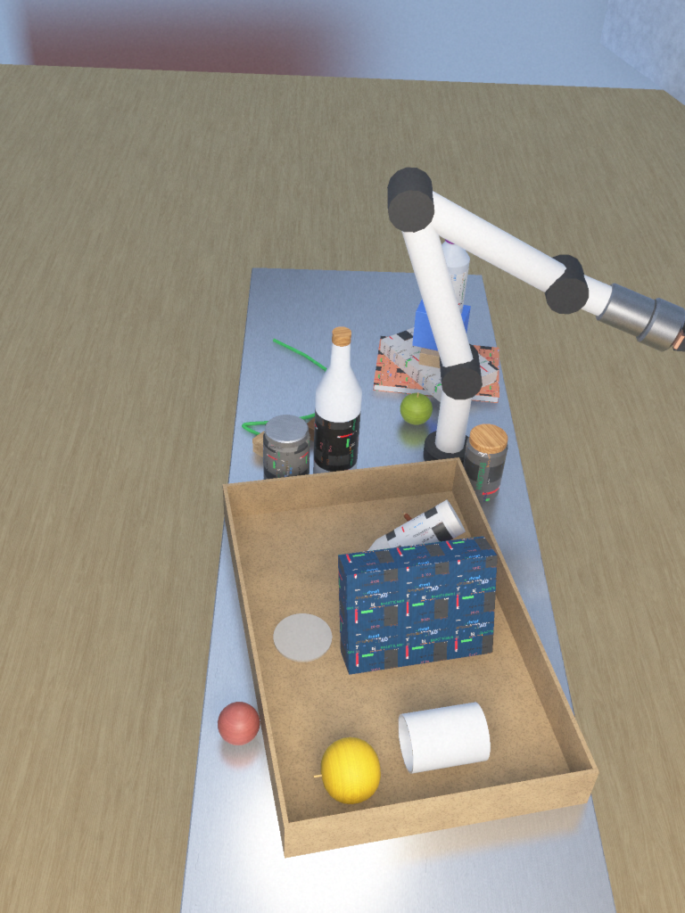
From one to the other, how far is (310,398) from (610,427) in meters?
1.76

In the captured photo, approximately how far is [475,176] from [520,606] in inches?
143.68

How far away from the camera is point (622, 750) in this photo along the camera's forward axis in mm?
2457

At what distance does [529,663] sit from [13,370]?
8.366 feet

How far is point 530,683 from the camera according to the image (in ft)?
4.73

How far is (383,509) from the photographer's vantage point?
5.554 feet

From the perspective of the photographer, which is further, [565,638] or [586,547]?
[586,547]

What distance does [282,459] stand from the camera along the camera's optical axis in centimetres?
165.3

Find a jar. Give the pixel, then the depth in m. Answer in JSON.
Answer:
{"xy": [285, 448], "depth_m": 1.640}

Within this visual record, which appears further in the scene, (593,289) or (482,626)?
(593,289)

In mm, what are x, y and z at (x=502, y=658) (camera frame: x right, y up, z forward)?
(235, -297, 1471)

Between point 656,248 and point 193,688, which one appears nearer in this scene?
point 193,688

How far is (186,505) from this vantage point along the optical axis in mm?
3023

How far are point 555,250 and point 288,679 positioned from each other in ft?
10.57

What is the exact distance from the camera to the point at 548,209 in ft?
14.88

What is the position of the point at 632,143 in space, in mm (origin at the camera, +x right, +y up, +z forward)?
(1479, 1597, 5103)

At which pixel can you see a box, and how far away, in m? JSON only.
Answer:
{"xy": [416, 604], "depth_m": 1.393}

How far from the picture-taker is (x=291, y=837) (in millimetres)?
1202

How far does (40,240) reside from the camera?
414.3cm
